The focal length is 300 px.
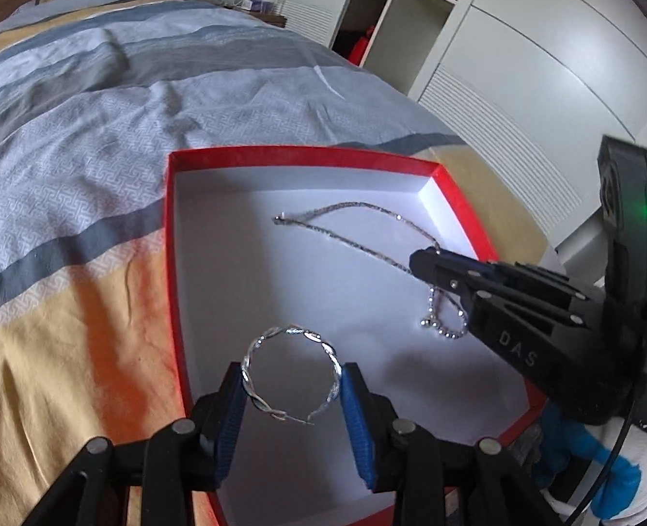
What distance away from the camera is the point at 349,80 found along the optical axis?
1.206 ft

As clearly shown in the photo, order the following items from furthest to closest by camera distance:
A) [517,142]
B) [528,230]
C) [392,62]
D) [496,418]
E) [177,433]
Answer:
[392,62] > [517,142] > [528,230] > [496,418] > [177,433]

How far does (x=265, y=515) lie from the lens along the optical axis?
0.10 meters

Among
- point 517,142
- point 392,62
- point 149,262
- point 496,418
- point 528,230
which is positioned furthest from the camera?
point 392,62

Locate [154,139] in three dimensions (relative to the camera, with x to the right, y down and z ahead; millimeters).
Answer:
(-127, -99, 189)

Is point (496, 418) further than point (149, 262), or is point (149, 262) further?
point (496, 418)

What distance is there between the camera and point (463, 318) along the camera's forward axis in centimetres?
19.9

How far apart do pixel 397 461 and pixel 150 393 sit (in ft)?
0.36

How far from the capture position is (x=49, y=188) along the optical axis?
13.8 centimetres

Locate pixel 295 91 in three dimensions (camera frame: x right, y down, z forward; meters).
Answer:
(-0.026, -0.193, 0.292)

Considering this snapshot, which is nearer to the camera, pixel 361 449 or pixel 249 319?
pixel 361 449

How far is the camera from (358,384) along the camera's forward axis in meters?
0.10

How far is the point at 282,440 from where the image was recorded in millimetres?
121

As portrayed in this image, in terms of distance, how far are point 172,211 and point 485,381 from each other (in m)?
0.23

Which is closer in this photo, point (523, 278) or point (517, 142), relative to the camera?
point (523, 278)

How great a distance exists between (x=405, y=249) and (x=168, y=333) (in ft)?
0.55

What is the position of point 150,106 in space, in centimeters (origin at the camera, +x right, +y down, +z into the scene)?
(-15.0, -14.7, 21.0)

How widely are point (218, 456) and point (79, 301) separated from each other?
116 mm

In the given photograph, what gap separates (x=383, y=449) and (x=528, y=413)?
151 mm

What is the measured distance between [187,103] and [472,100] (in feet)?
3.25

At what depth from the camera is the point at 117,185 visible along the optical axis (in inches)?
6.30

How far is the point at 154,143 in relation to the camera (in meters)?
0.19

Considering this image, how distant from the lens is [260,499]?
102mm
